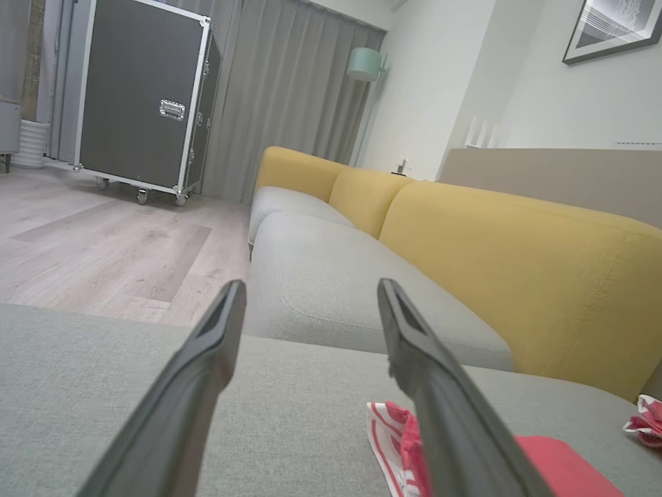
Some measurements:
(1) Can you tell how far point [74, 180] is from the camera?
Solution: Maybe 247.5 cm.
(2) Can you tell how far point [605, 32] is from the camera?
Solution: Maybe 139.0 cm.
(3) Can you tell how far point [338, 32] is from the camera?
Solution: Maybe 341.2 cm.
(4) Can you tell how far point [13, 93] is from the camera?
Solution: Maybe 242.4 cm.
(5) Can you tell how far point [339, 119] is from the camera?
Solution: Maybe 362.0 cm.
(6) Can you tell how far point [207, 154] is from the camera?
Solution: Maybe 335.7 cm.
